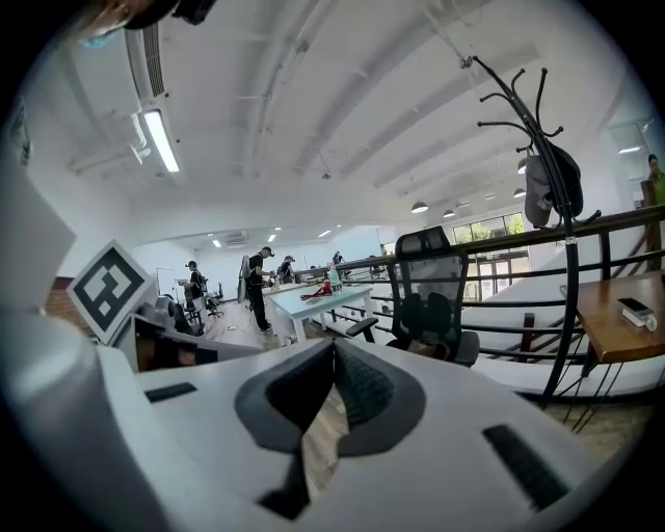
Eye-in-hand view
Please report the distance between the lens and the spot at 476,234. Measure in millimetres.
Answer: About 4259 millimetres
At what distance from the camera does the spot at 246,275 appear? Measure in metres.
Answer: About 2.395 metres
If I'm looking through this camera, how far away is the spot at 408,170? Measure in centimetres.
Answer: About 371.8 centimetres
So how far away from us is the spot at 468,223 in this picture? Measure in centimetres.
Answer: About 448.0 centimetres
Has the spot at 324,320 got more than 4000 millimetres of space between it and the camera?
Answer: Nope
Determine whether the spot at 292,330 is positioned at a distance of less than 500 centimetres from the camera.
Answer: Yep
